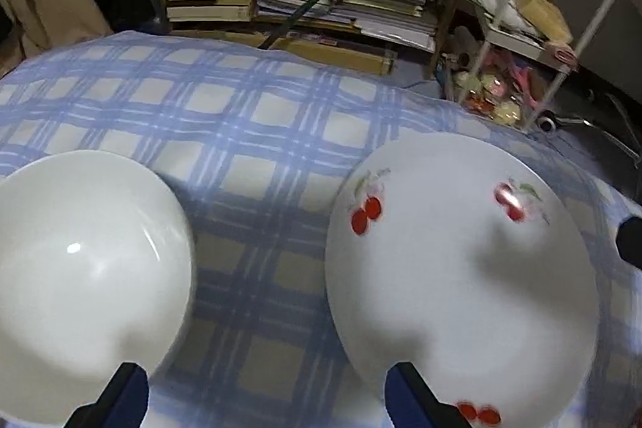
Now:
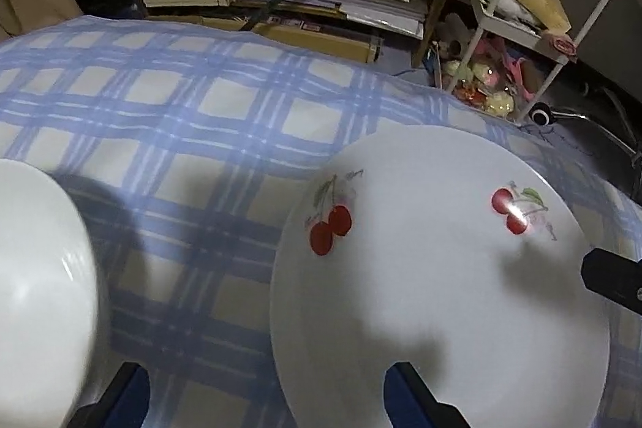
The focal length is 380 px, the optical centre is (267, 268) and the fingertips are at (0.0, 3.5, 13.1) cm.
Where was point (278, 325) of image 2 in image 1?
[332, 283]
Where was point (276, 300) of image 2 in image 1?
[330, 264]
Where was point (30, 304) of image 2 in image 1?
[109, 277]
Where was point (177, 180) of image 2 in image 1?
[237, 176]
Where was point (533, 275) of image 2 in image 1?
[531, 256]
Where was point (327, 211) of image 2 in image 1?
[363, 200]
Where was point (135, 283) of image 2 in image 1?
[205, 259]
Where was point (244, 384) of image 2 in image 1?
[301, 337]
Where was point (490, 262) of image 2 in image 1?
[493, 243]
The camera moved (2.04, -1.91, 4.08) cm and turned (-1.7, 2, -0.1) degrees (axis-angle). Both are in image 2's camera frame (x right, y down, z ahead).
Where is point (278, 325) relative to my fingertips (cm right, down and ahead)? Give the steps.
Match in image 1: (332, 283)
Lens distortion: small
With the camera's turn undone = (332, 283) rotated by (1.7, -2, 0.1) degrees = (318, 272)
Parallax in y = 272 - 325 = -53 px
Pixels from centre = 272 - 268 = 4 px
Depth = (focal length × move down - pixels from centre × move ahead) / parallax = (380 × (-1.91) - 4 × 4.08) / (-53) = (-725.8 - 16.32) / (-53) = -742.12 / (-53) = 14.0 cm
Right of the camera = (x - centre x) × depth / focal length = (278 - 267) × 14.0 / 380 = 0.4 cm
Down from the camera = (y - centre y) × depth / focal length = (325 - 268) × 14.0 / 380 = 2.1 cm
From the fingertips = (right, down, depth) - fingertips = (0.4, 2.1, 14.0) - (0.0, 3.5, 13.1) = (0.4, -1.4, 0.9) cm
Between the fingers? maybe
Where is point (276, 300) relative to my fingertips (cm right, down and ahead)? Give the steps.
Match in image 1: (330, 264)
Lens distortion: small
With the camera's turn undone = (330, 264) rotated by (1.7, -2, 0.1) degrees = (317, 253)
Parallax in y = 253 - 300 = -47 px
Pixels from centre = 253 - 268 = -15 px
Depth = (focal length × move down - pixels from centre × move ahead) / parallax = (380 × (-1.91) - (-15) × 4.08) / (-47) = (-725.8 - (-61.2)) / (-47) = -664.6 / (-47) = 14.1 cm
Right of the camera = (x - centre x) × depth / focal length = (276 - 267) × 14.1 / 380 = 0.3 cm
Down from the camera = (y - centre y) × depth / focal length = (300 - 268) × 14.1 / 380 = 1.2 cm
From the fingertips = (right, down, depth) - fingertips = (0.3, 1.2, 14.1) - (0.0, 3.5, 13.1) = (0.3, -2.3, 1.0) cm
Between the fingers? no
